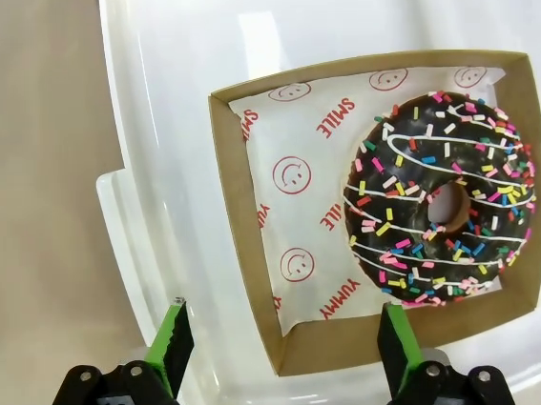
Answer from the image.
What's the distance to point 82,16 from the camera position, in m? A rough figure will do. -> 0.16
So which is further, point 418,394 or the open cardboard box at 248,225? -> open cardboard box at 248,225
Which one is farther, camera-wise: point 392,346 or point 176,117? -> point 176,117
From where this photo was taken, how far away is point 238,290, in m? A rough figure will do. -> 0.17
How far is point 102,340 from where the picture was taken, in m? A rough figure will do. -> 0.20
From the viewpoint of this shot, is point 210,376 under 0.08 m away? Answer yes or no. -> no
